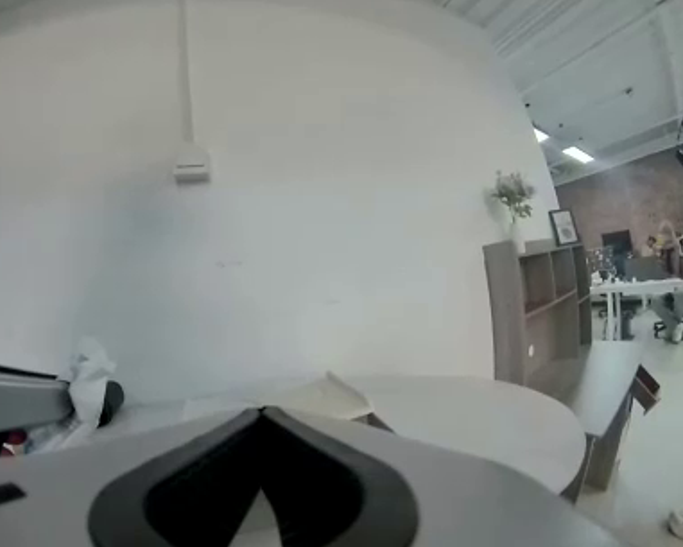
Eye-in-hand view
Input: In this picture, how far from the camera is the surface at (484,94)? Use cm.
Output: 132.9 centimeters
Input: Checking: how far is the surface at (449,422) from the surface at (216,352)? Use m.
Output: 0.498 meters
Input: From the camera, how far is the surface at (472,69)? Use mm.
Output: 1332 millimeters
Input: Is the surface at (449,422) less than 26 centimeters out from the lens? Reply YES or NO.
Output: NO
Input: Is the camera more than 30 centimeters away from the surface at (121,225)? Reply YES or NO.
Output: YES
